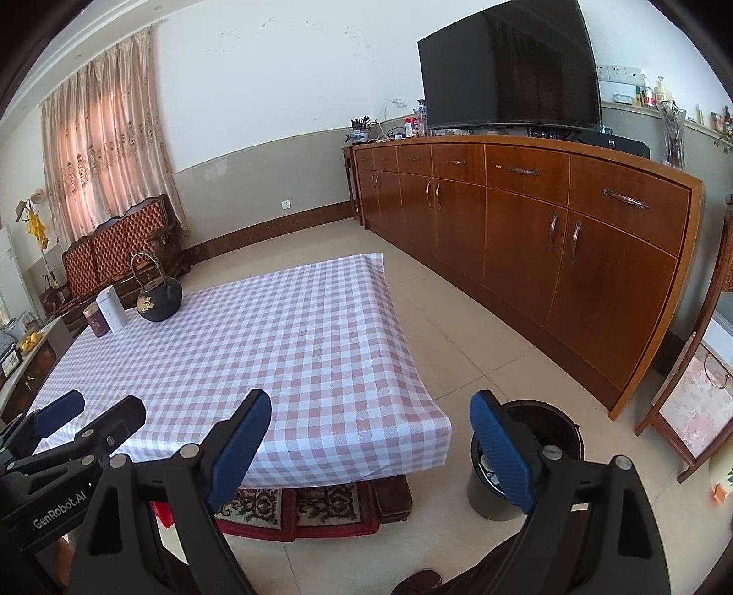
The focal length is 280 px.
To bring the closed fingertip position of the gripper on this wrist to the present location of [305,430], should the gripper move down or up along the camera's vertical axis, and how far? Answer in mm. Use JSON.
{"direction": "down", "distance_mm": 97}

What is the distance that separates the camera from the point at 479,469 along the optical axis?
0.419 m

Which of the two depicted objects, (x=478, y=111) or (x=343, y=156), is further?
(x=343, y=156)

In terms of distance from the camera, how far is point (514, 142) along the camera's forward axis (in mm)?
710

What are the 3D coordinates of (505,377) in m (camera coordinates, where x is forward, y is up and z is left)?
(0.875, -0.213, -0.470)

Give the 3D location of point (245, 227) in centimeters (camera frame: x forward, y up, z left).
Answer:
(252.9, 88.7, 124.0)

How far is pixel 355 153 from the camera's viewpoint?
6.678ft

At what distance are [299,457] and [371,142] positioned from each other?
97.91 inches

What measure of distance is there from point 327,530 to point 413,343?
769 millimetres

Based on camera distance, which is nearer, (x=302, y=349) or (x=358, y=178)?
(x=302, y=349)

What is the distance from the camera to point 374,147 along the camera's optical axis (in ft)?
5.533

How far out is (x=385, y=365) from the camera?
37.7cm

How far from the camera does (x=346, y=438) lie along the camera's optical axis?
0.972 ft

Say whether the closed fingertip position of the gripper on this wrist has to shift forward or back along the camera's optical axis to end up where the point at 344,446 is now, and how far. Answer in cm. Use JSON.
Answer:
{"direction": "forward", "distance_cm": 16.6}

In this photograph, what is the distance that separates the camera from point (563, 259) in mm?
717

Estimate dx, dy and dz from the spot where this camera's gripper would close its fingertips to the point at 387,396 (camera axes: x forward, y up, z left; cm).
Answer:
(20.3, -6.1, -2.1)

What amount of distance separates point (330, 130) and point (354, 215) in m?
0.950

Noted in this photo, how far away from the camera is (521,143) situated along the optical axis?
68.7 centimetres

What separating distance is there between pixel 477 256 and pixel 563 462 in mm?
1200

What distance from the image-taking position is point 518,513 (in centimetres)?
45.0

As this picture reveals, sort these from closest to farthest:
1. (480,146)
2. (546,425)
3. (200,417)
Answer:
1. (200,417)
2. (546,425)
3. (480,146)

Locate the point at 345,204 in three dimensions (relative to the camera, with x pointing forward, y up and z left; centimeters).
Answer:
(276.7, 115.5, 24.5)

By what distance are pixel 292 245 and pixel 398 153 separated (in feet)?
4.277

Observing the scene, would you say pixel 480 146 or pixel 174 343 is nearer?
pixel 174 343

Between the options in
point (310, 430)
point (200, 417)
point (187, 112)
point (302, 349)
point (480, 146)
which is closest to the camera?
point (310, 430)

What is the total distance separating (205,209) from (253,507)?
2.683m

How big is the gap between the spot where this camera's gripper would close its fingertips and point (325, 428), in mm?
205
